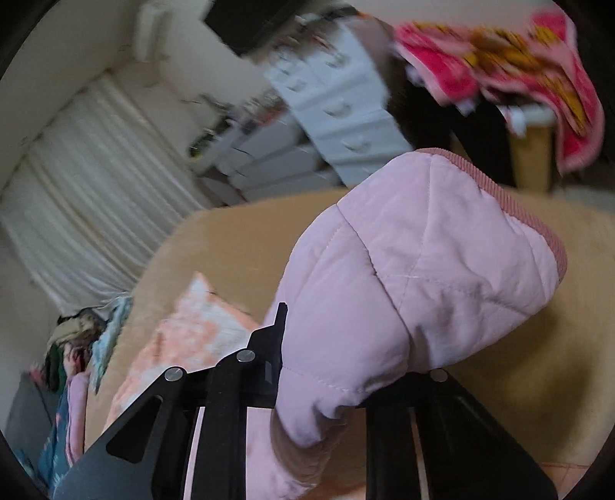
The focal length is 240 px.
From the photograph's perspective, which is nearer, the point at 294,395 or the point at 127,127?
the point at 294,395

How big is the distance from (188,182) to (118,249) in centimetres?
110.8

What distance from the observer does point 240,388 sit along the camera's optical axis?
0.06 meters

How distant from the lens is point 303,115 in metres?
1.06

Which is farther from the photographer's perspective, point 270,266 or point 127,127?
point 127,127

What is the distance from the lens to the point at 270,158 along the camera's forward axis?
4.719 ft

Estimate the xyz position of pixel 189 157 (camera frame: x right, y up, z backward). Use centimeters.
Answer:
(-139.7, 113.3, -241.9)

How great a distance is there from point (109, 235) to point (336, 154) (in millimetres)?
2427

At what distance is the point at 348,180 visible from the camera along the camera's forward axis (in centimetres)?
122.6

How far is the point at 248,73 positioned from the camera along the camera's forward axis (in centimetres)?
135.2

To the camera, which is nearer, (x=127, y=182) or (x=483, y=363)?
(x=483, y=363)

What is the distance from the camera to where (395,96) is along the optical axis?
0.62 meters

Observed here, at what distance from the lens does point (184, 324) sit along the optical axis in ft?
1.35

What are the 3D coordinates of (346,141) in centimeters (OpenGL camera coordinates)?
(19.4, 53.2, -103.7)

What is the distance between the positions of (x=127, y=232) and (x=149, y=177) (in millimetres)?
663

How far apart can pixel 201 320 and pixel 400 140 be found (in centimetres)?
91.7

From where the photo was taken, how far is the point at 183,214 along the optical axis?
2427 millimetres
